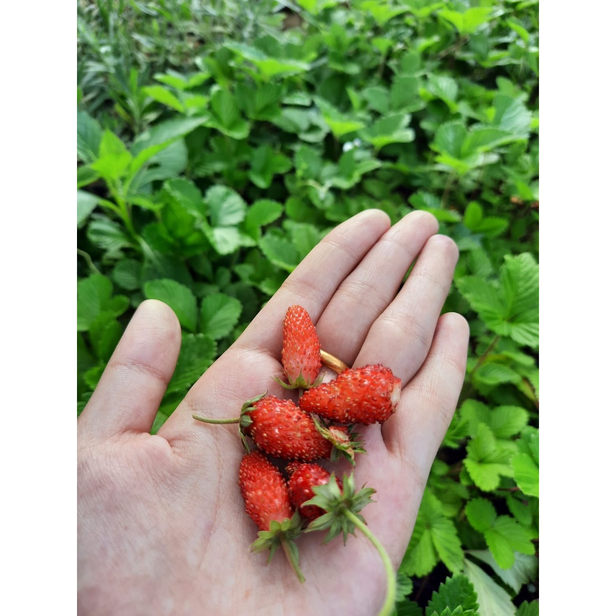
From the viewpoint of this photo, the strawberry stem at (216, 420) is twenty-one centimetres away.
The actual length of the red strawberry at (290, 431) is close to five centimetres.
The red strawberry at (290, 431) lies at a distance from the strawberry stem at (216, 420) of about two centimetres.
